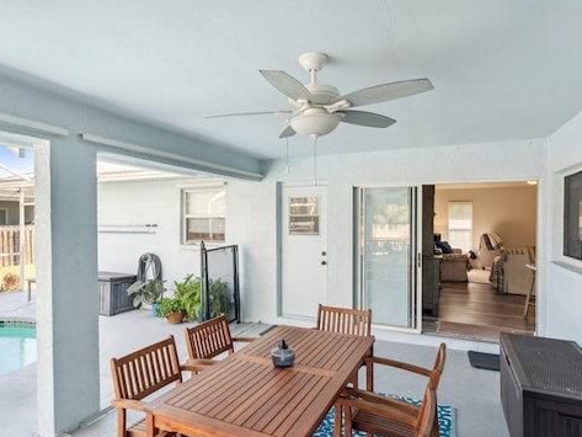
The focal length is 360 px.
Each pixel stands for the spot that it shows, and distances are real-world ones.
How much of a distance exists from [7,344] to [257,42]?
19.8ft

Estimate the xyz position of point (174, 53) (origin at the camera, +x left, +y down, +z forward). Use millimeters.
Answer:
(656, -918, 2030)

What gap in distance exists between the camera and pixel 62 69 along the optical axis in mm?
2198

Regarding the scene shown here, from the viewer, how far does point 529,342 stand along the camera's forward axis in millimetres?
2900

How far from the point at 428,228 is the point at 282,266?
2.57 meters

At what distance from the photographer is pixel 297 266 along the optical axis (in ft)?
18.6

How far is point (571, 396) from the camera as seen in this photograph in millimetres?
2037

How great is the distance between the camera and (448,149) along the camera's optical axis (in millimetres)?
4722

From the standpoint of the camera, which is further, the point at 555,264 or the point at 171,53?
the point at 555,264

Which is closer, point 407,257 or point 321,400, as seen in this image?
point 321,400

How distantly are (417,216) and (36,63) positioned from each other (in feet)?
14.3

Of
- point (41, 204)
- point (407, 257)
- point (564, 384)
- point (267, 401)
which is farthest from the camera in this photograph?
point (407, 257)

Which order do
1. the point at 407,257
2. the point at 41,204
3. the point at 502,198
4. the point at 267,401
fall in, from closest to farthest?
the point at 267,401 → the point at 41,204 → the point at 407,257 → the point at 502,198

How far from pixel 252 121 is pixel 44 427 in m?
3.00

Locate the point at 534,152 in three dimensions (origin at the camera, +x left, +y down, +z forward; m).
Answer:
(-2.84, -0.77, 4.37)

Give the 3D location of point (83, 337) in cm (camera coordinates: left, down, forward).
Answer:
(165, 95, 278)

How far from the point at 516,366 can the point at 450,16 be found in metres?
2.21

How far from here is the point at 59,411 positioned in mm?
2579

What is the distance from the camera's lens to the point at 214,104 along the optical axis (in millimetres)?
2898

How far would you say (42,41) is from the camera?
6.07 ft

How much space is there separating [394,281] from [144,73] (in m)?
4.08

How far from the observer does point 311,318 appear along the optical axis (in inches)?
218

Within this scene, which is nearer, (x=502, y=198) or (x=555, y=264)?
(x=555, y=264)
